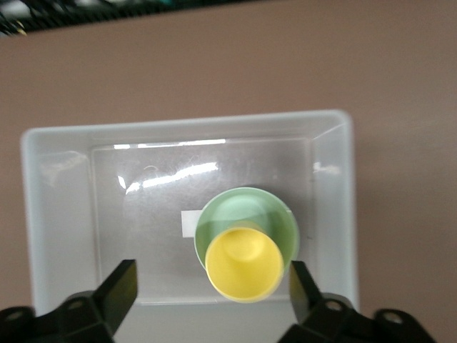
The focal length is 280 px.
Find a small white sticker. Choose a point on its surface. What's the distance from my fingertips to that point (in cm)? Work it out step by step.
Where the fingertips would meet: pixel (213, 279), depth ≈ 16.4 cm
Small white sticker: pixel (189, 217), depth ≈ 36.0 cm
Ahead = object depth − fingertip depth = 36.0 − 16.4 = 19.6 cm
Right of the fingertips ≈ -4.3 cm
Down from the fingertips ≈ -0.6 cm
Straight-line distance = √(ahead² + right² + down²) = √(19.6² + (-4.3)² + (-0.6)²) = 20.1 cm
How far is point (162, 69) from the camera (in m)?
0.355
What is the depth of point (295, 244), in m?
0.309
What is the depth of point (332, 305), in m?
0.107
